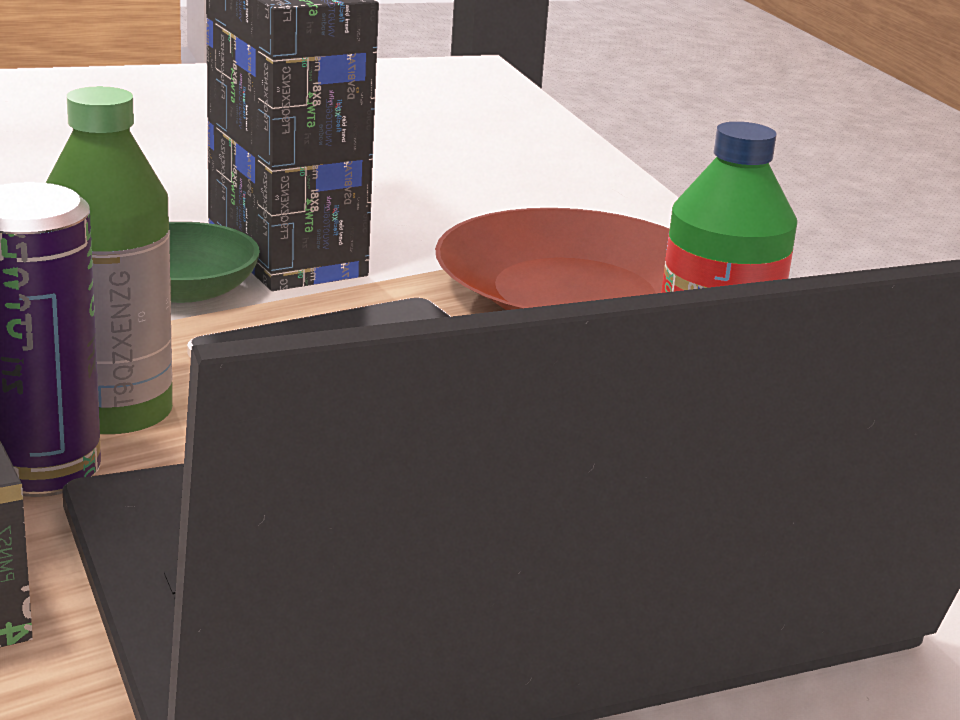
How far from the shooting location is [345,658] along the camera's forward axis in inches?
20.28

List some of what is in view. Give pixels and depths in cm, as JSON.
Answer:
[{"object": "laptop", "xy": [543, 506], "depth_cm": 50.0}, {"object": "box", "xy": [293, 133], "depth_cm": 90.3}]

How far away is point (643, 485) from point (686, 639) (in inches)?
3.86

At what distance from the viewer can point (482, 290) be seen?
932 millimetres

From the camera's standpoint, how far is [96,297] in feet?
2.426

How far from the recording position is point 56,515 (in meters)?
0.703

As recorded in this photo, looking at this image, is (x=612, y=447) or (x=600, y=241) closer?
(x=612, y=447)

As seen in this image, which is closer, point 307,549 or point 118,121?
point 307,549

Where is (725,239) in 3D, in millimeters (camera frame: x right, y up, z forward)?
(122, 60, 788)

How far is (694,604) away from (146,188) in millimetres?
331

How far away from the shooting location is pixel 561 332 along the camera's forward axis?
17.73 inches

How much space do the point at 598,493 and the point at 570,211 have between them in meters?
0.542

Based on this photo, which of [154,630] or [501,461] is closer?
[501,461]

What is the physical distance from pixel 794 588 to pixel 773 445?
0.088 m

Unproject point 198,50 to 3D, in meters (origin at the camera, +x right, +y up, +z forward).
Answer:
(-0.477, 0.524, 2.680)

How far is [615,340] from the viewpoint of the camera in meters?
0.461

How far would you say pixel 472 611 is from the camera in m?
0.524

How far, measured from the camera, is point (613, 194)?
3.720ft
